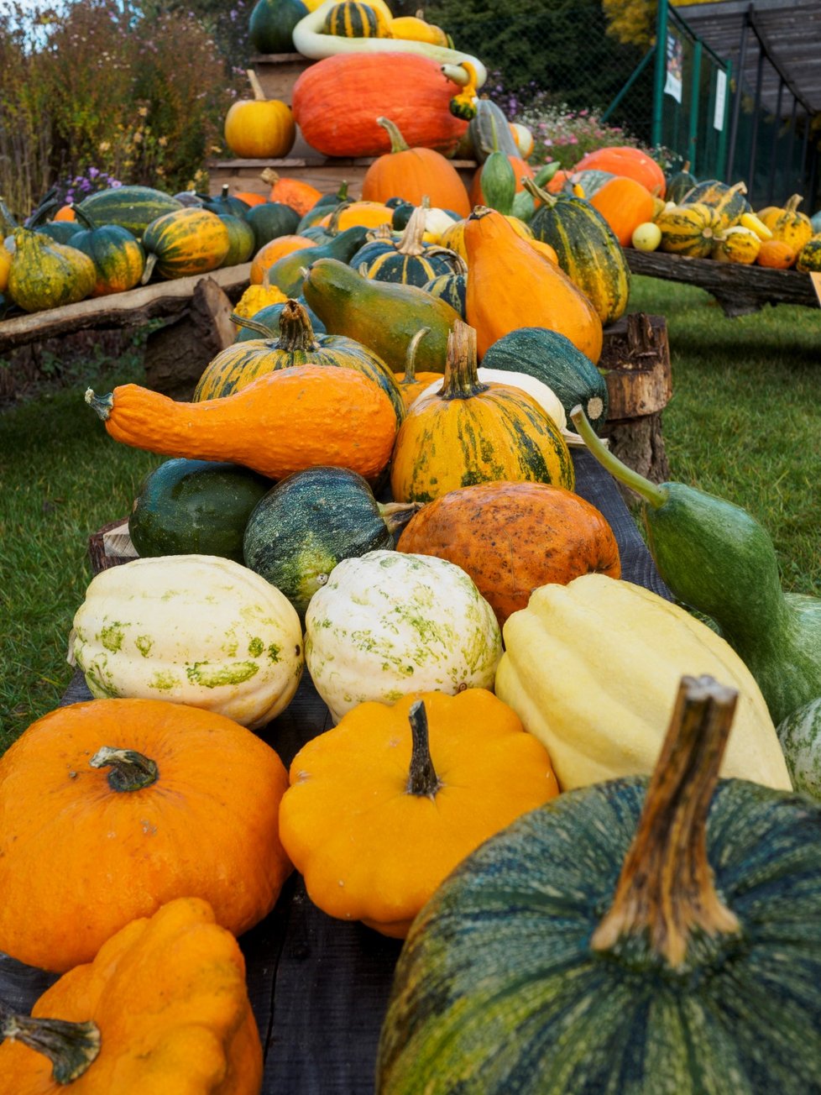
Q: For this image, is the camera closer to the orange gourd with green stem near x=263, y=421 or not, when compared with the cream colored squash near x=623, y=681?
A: No
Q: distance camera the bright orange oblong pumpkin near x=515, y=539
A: I'd estimate 94.1 cm.
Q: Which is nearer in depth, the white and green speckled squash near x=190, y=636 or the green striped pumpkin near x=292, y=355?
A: The white and green speckled squash is in front.
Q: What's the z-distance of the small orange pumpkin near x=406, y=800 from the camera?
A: Estimated at 74.6 cm.
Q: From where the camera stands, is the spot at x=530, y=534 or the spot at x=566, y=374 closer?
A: That's the spot at x=530, y=534.
